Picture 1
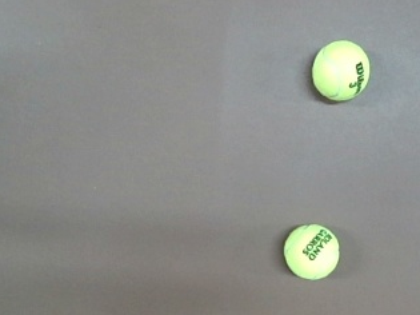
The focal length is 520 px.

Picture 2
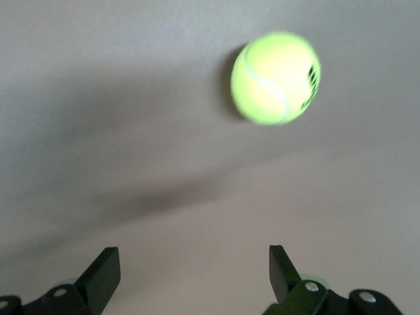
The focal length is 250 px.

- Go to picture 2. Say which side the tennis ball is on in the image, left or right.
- right
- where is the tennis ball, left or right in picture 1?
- right
